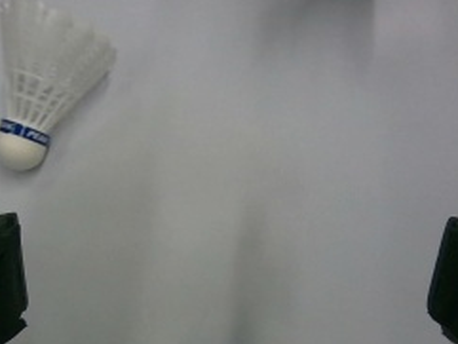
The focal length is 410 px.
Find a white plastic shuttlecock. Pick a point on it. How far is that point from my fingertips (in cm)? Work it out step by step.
Where the fingertips would meet: pixel (223, 242), depth ~ 11.4 cm
White plastic shuttlecock: pixel (57, 54), depth ~ 20.3 cm
Ahead = object depth - fingertip depth = 20.3 - 11.4 = 8.9 cm
Right of the fingertips ~ -7.4 cm
Down from the fingertips ~ -8.7 cm
Straight-line distance = sqrt(ahead**2 + right**2 + down**2) = sqrt(8.9**2 + (-7.4)**2 + (-8.7)**2) = 14.5 cm
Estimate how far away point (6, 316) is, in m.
0.083
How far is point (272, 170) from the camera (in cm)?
22.0
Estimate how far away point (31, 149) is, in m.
0.213
